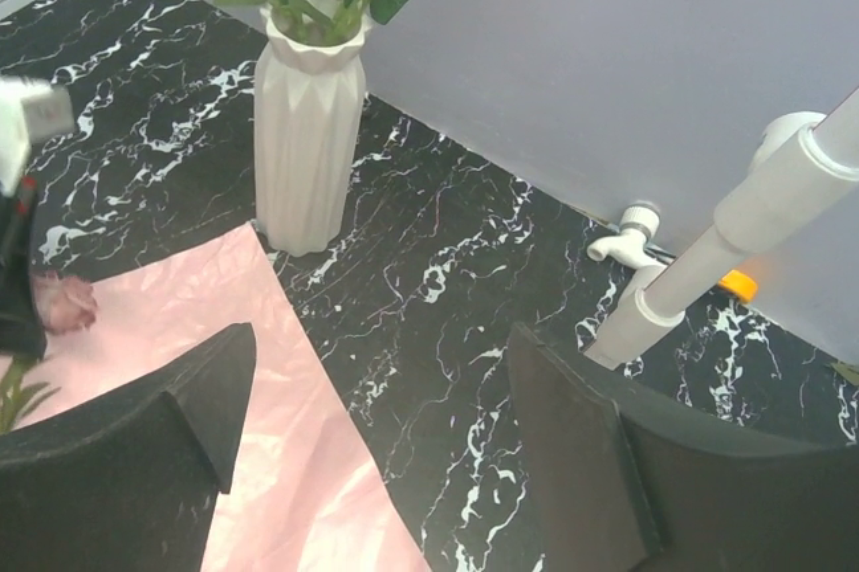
If x increases rightward in the image, is the image x of the pink rose at x=65, y=303 minus the image x of the vase at x=310, y=82 negative or positive?
=> Negative.
If this photo were printed on thin paper and held up to a light, would the pink rose at x=65, y=303 look to the right or left of the vase at x=310, y=82 when seen from the back?
=> Right.
